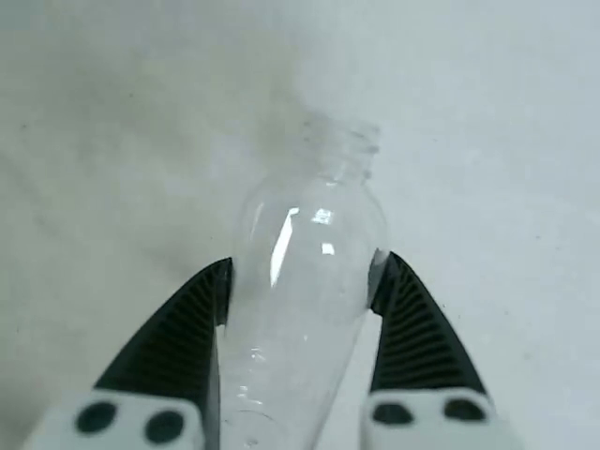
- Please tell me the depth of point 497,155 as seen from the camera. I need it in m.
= 0.148
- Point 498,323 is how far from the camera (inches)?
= 7.1
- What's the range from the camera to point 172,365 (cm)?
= 9.0
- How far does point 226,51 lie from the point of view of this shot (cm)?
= 14.0
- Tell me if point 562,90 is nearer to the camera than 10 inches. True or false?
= true
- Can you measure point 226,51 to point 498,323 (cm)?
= 15.2
